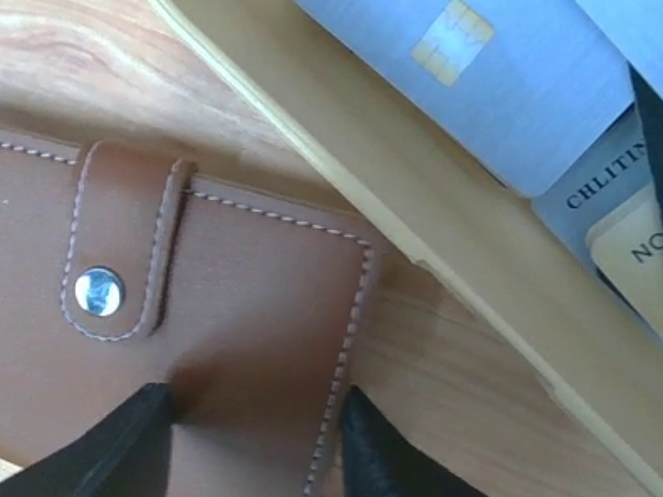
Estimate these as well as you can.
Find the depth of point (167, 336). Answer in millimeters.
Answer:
The camera is 142 millimeters from point (167, 336).
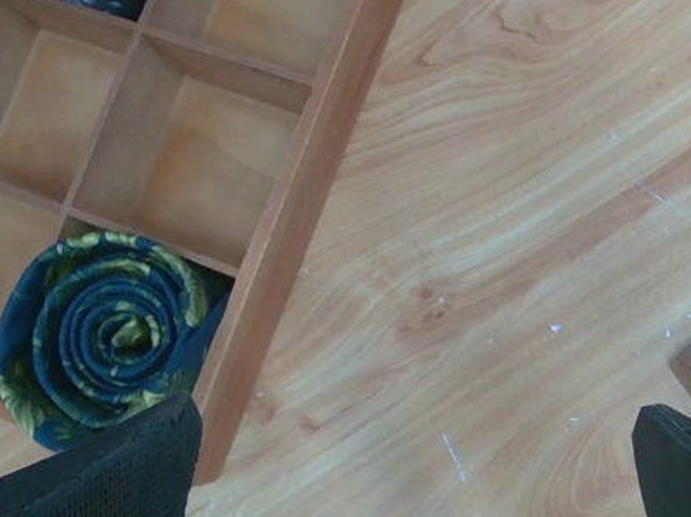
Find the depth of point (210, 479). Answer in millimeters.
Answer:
The camera is 333 millimeters from point (210, 479).
